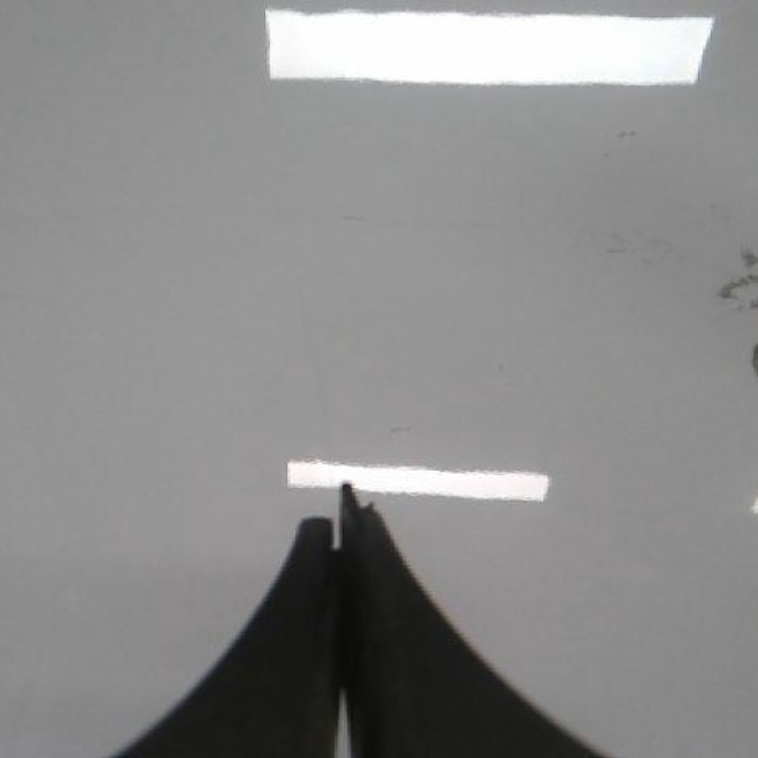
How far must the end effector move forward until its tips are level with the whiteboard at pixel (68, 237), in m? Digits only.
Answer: 0.262
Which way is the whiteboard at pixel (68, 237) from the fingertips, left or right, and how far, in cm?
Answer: left: 12.7
